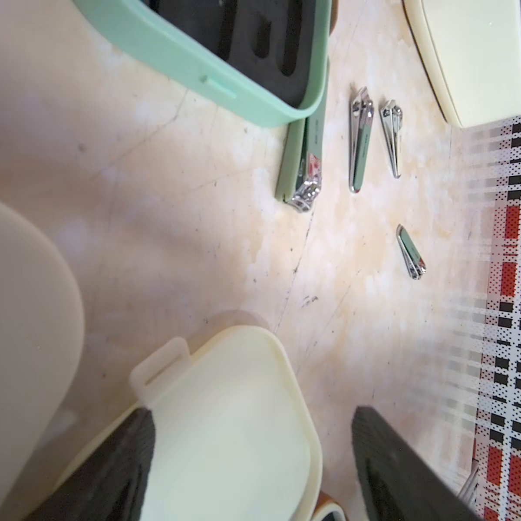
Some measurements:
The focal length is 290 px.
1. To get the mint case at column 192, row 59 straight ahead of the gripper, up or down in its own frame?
up
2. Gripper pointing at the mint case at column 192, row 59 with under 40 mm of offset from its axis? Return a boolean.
false
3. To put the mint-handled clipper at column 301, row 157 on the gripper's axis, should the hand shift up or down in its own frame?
up
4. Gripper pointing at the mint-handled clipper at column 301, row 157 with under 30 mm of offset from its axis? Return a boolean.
false
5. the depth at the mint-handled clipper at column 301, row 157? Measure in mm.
139
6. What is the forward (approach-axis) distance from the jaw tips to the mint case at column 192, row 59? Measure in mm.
43
